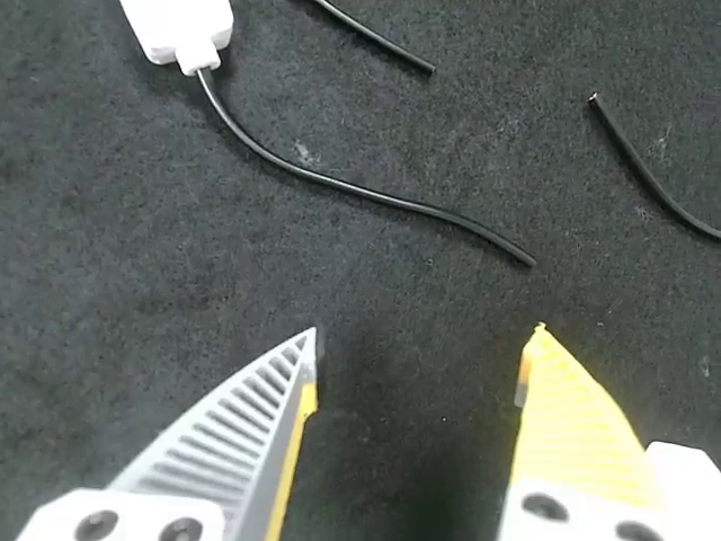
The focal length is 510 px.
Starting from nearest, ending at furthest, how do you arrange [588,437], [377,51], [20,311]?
[588,437]
[20,311]
[377,51]

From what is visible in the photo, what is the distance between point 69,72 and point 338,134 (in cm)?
8.6

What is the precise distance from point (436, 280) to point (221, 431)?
10.1 cm

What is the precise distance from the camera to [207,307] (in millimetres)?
160

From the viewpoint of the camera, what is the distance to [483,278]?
18.0 centimetres

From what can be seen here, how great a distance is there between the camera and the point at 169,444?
91 mm

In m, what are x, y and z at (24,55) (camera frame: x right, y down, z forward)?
(-0.101, -0.065, 0.159)

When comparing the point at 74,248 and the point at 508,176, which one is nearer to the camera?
the point at 74,248

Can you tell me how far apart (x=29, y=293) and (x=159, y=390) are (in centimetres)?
4.7

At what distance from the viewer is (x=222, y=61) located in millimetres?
171

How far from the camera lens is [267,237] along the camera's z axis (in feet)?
0.547

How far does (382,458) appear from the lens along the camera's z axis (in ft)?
0.543

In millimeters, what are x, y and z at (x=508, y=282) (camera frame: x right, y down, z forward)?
(56, 6, 182)

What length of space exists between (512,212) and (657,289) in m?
0.065

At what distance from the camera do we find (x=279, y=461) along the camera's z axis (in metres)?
0.096

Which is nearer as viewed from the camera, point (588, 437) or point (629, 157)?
point (588, 437)

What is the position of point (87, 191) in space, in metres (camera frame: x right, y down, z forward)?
(-0.080, -0.023, 0.158)

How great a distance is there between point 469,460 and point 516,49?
0.150m

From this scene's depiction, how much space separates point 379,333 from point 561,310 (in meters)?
0.068

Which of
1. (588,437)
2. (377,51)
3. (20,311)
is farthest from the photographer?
(377,51)

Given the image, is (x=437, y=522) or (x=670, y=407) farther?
(x=670, y=407)

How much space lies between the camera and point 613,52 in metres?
0.204

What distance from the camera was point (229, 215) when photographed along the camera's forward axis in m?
0.165
